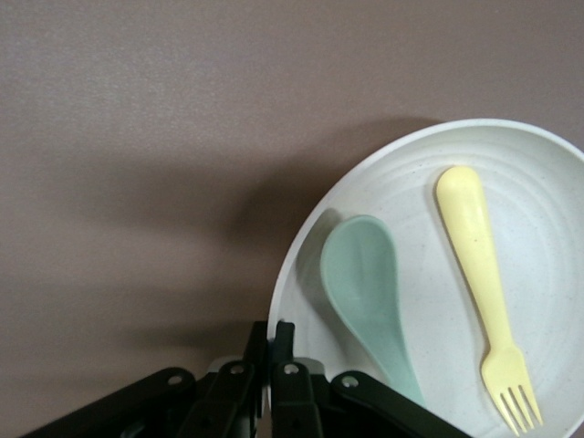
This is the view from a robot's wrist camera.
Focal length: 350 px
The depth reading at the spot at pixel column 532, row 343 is 0.204 meters.
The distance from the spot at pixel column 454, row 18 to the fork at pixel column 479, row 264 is 0.118 meters.
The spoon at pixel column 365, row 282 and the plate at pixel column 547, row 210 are 0.109 meters apart.
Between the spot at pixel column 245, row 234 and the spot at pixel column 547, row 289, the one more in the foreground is the spot at pixel column 245, row 234.
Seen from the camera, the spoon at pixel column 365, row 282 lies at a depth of 0.162 meters.
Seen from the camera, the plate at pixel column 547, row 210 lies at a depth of 0.185 meters.
